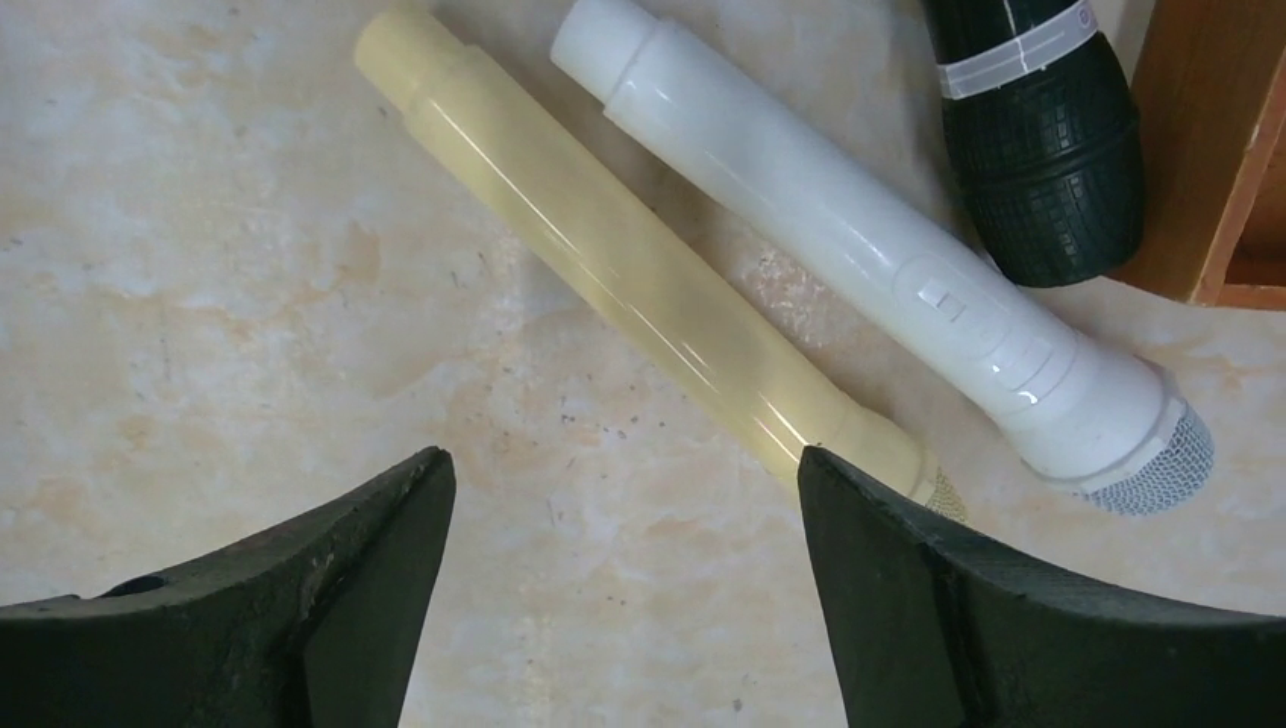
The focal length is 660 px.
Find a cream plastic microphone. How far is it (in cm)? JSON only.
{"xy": [475, 120], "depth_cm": 17.3}
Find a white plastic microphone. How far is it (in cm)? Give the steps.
Position in the image: (1091, 413)
Endpoints: (559, 36), (1195, 491)
Apparent span = √((1195 − 559)² + (491 − 36)²) = 782 px
Physical span ≈ 22.6 cm
Distance from the camera = focal length × physical span ÷ apparent span = 660 × 22.6 ÷ 782 = 19.1 cm
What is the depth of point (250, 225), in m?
0.212
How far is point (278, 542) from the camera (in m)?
0.089
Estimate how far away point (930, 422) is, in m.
0.237
